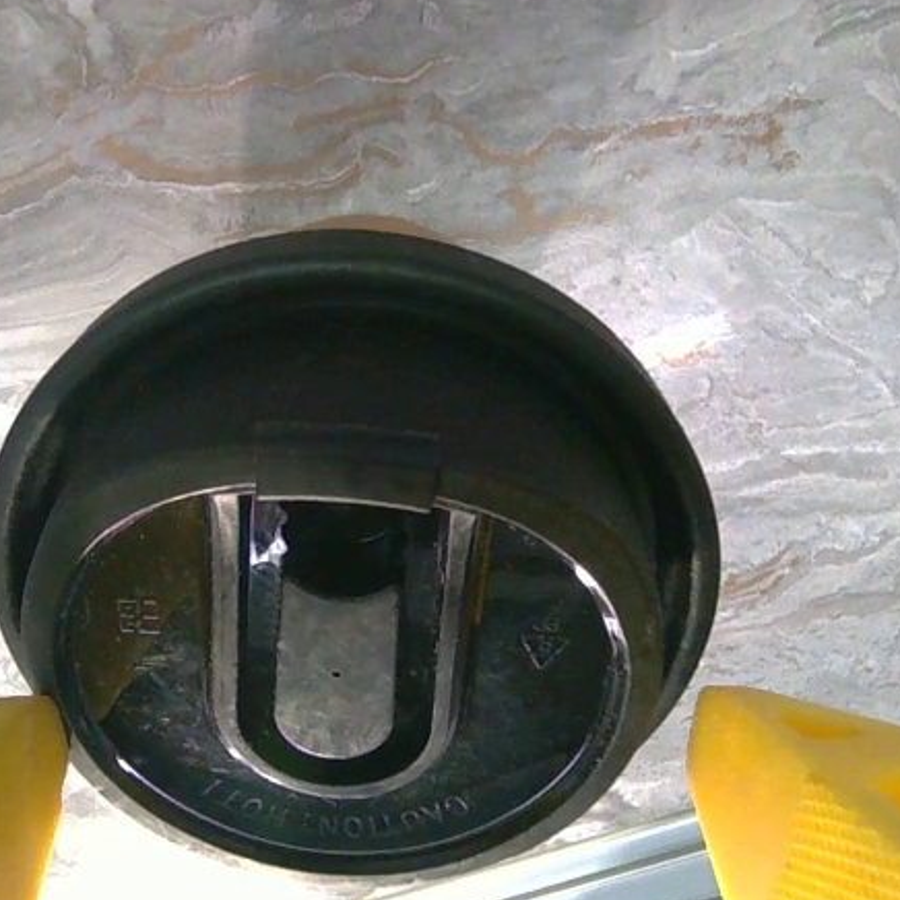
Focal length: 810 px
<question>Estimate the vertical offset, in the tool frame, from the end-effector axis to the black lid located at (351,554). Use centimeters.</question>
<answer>up 2.6</answer>
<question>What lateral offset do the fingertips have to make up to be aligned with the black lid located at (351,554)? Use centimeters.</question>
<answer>left 0.2</answer>
